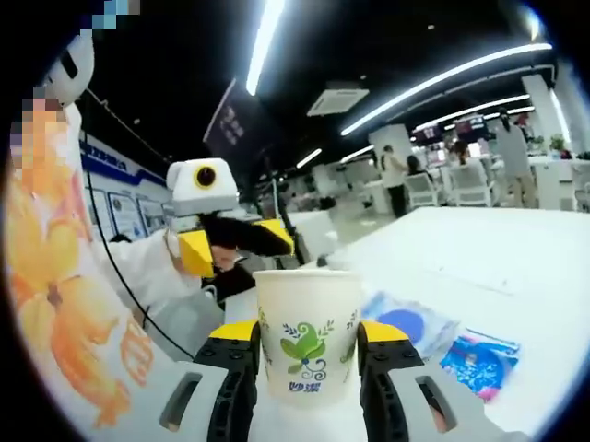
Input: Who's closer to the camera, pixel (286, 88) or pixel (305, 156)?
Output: Pixel (286, 88)
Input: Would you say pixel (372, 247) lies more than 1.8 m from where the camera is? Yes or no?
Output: No
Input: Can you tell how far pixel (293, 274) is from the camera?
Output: 0.09 m
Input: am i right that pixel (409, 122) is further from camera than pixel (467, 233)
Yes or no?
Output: Yes
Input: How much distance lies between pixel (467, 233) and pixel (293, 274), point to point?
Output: 0.75 m
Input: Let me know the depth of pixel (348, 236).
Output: 3.57 m
